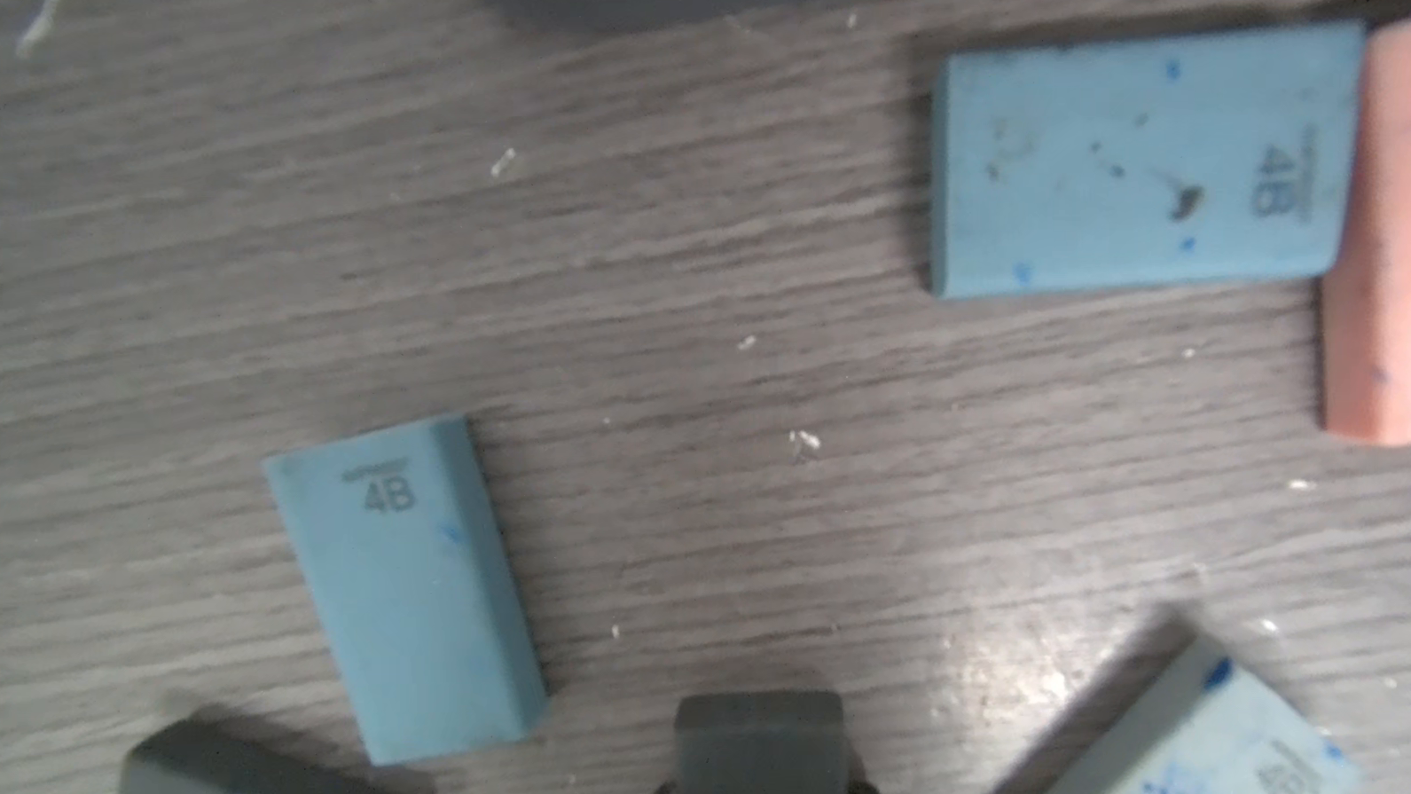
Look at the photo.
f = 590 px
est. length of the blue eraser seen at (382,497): 0.04 metres
